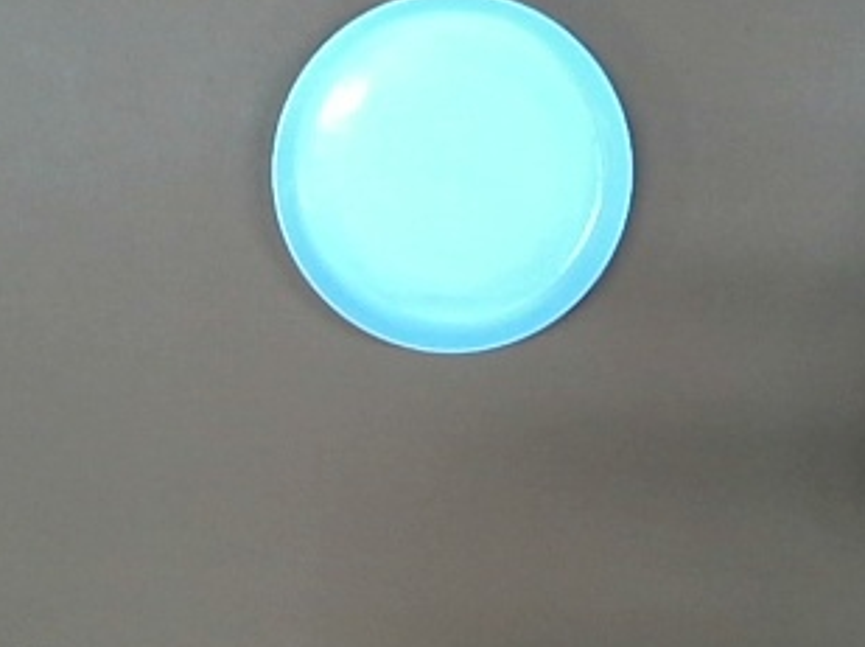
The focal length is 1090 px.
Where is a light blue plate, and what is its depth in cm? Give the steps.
Position in the image: (454, 147)
Edge pixels: (272, 172), (631, 172)
Size in the image = 631 - 272 = 359 px
Actual size ~ 18.6 cm
Distance = focal length * actual size / size in the image = 1090 * 18.6 / 359 = 56.5 cm
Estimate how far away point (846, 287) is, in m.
0.588
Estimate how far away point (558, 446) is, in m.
0.601
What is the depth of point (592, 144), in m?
0.568
